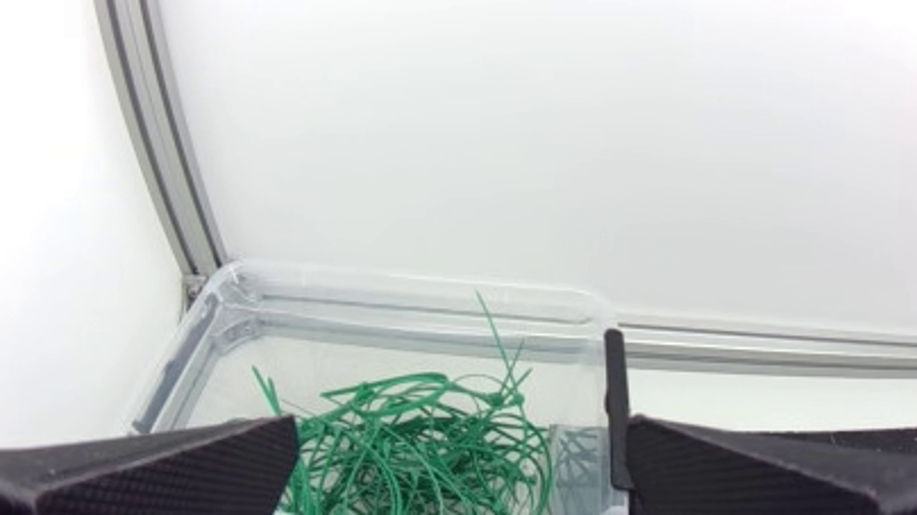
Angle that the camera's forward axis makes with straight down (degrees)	52
